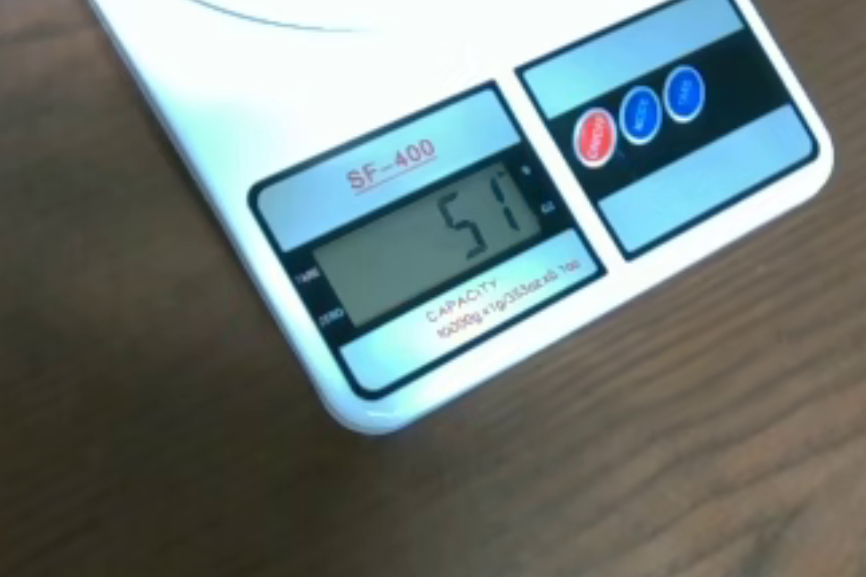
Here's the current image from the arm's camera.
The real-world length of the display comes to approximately 5.0cm.
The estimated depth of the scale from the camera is 21.0cm.
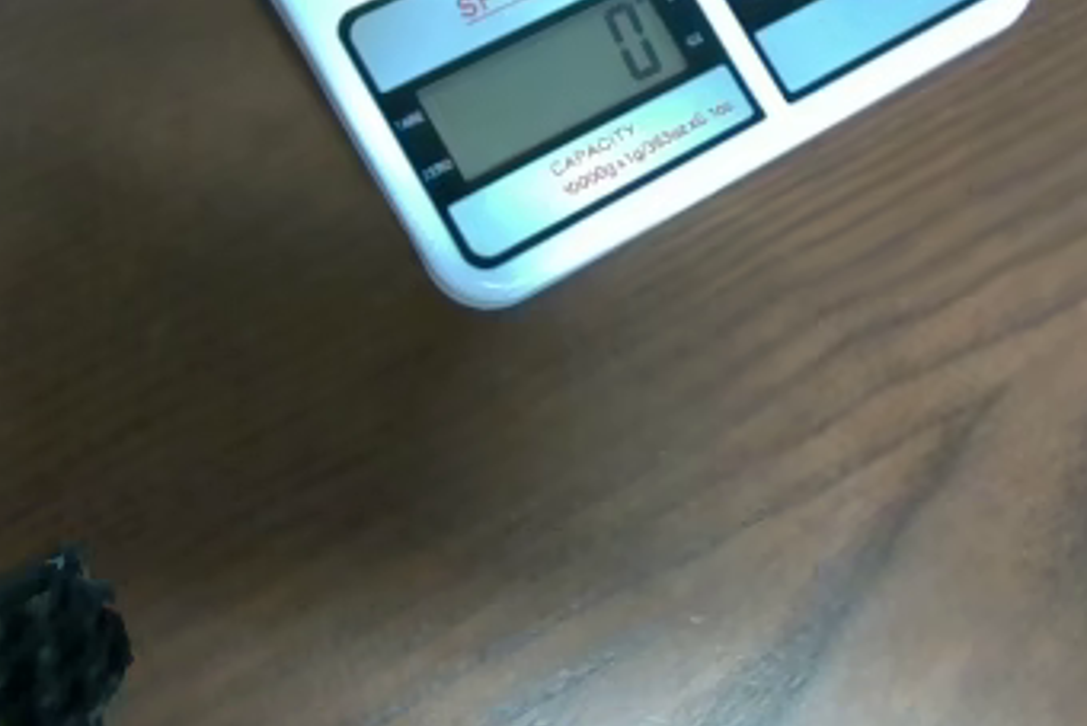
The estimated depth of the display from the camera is 20.5cm.
